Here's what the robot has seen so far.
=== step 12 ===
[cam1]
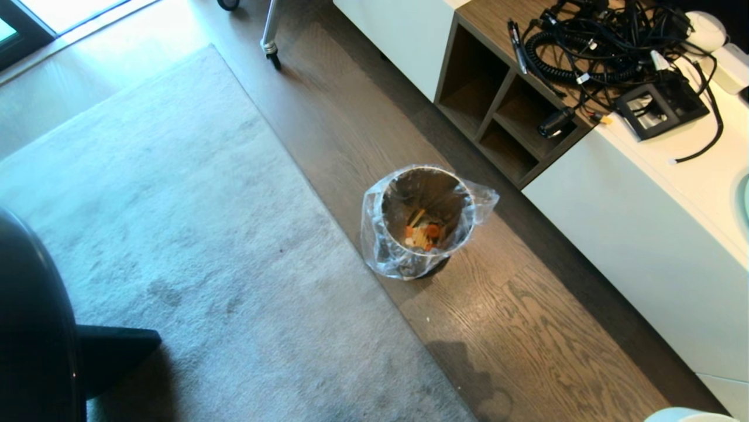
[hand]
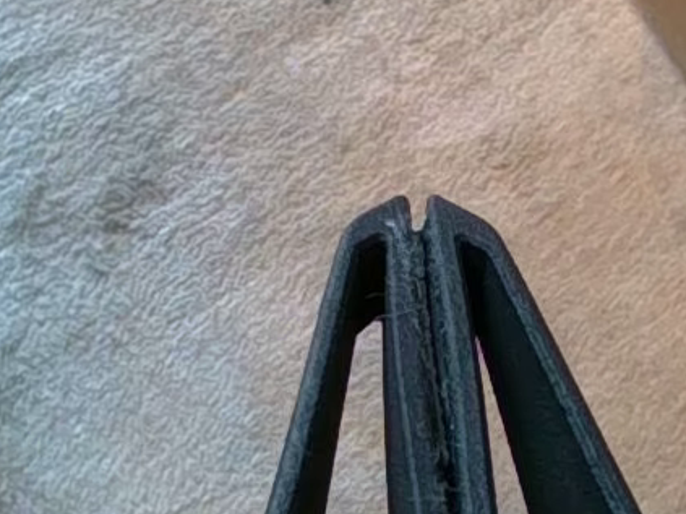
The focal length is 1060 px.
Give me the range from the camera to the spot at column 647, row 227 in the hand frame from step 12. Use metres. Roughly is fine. 0.71 metres
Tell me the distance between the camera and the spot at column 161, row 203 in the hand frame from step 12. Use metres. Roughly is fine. 0.70 metres
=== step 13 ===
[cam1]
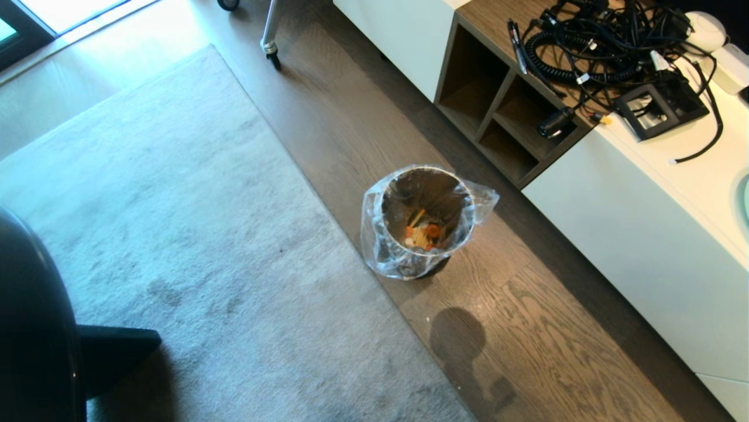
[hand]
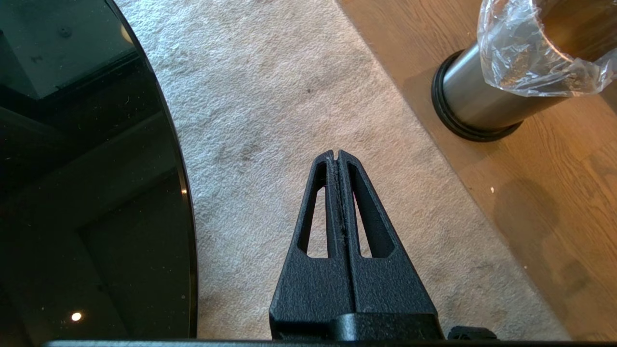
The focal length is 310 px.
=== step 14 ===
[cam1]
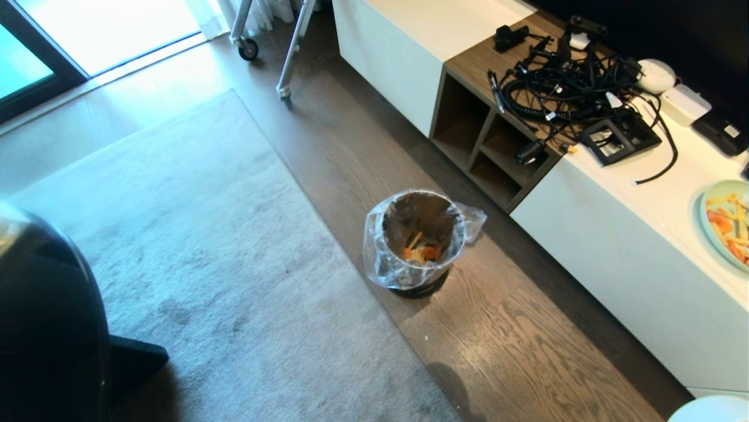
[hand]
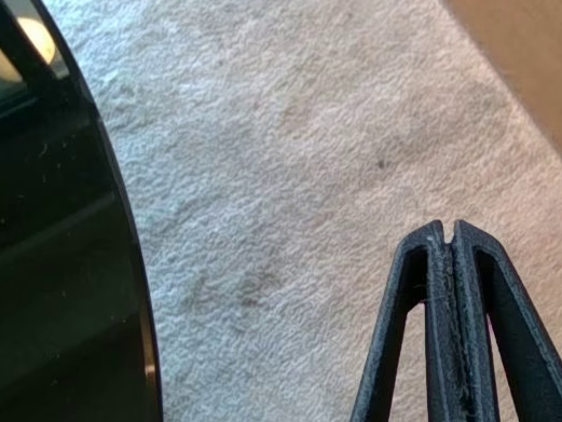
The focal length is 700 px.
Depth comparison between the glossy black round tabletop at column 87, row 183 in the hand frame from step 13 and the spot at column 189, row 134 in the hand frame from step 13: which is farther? The spot at column 189, row 134 in the hand frame from step 13
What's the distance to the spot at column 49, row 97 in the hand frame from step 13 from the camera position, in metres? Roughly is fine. 0.26 metres
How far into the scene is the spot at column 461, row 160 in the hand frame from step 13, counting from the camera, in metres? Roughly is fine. 0.72 metres
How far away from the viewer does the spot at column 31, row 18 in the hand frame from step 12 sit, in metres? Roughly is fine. 0.72 metres
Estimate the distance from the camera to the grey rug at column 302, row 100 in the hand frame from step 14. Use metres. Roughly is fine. 0.84 metres
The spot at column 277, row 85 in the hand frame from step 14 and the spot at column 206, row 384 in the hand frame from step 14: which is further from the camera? The spot at column 277, row 85 in the hand frame from step 14
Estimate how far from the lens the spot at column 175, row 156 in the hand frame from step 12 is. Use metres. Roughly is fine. 0.71 metres
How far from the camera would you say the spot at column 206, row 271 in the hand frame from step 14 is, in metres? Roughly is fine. 0.77 metres
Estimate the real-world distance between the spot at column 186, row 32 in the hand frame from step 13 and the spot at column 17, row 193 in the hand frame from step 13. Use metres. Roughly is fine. 0.62 metres
